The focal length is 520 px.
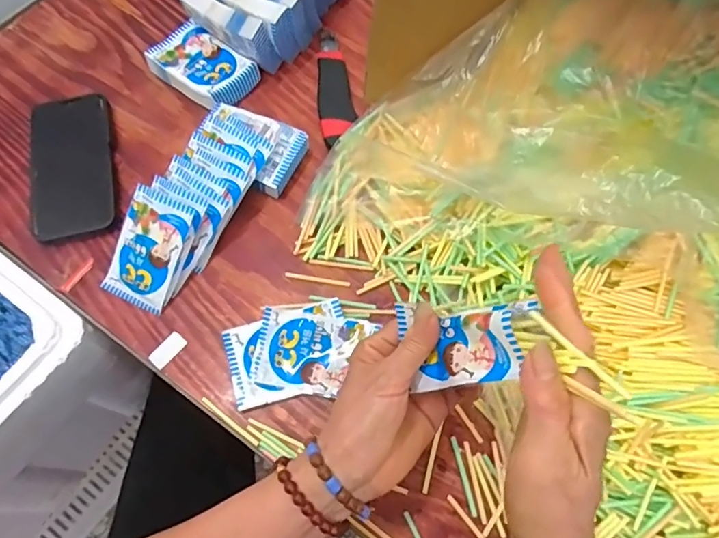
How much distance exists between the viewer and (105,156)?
0.519 m

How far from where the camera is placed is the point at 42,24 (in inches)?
24.23

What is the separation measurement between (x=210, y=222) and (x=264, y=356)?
133 millimetres

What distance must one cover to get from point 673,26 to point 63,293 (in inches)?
22.94

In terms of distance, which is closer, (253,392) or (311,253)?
(253,392)

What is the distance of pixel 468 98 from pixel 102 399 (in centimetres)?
46.5

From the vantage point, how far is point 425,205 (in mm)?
482

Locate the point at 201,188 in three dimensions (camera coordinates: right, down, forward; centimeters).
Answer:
(-14.7, -7.5, 48.1)

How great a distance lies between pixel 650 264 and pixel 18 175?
0.605 metres

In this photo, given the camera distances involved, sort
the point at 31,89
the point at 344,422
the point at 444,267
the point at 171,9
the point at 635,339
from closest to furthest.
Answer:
the point at 344,422 < the point at 635,339 < the point at 444,267 < the point at 31,89 < the point at 171,9

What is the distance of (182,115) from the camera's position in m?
0.562

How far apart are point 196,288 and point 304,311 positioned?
0.353 feet

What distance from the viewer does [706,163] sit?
1.320ft

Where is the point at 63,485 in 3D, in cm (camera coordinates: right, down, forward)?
(-31.7, 23.3, 55.5)

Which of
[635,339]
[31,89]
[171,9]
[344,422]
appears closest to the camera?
[344,422]

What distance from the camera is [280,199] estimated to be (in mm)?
527

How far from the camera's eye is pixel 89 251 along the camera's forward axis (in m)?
0.499

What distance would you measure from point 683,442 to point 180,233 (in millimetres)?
447

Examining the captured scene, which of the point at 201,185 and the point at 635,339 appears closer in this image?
the point at 635,339

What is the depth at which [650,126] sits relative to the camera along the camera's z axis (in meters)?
0.423

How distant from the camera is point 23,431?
45.1 cm

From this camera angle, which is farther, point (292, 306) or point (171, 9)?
point (171, 9)

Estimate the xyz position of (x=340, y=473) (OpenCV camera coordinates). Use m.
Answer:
(-0.011, 0.122, 0.309)
